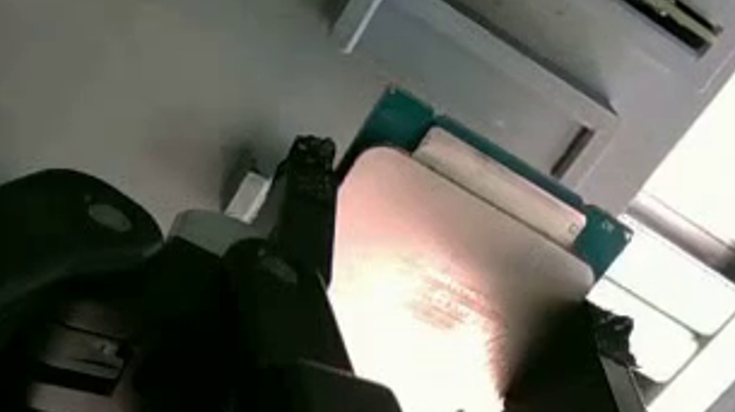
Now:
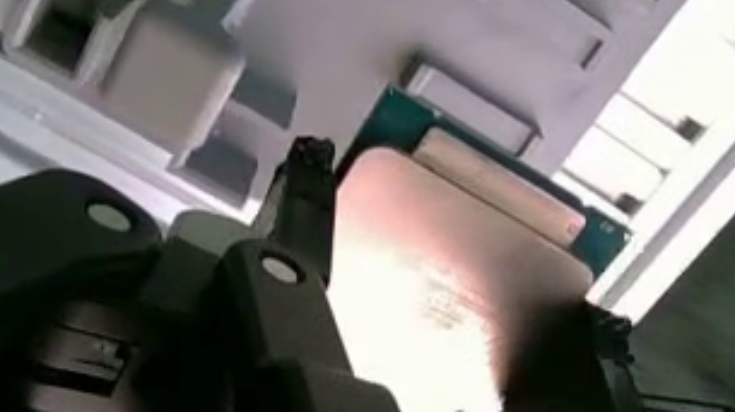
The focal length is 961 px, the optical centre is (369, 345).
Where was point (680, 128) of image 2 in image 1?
[731, 266]
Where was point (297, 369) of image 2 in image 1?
on the gripper
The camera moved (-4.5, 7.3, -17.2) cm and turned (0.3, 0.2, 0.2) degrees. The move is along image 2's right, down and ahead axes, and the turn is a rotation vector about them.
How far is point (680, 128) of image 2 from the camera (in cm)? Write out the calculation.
Same point in image 1: (731, 266)
Lens distortion: small
Corrected for the turn = (731, 266) rotated by (-0.3, -0.2, -0.2) degrees = (727, 270)
Disparity in y = 270 - 128 = 142 px
Pixels from centre = 270 - 345 = -75 px
Depth = (focal length * move down - pixels from centre * move ahead) / disparity = (961 * 7.3 - (-75) * (-17.2)) / 142 = (7015.3 - 1290) / 142 = 5725.3 / 142 = 40.3 cm
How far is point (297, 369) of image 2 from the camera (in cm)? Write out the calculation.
Same point in image 1: it moves with the camera, so can't triangulate
Estimated depth ~ 9.0 cm
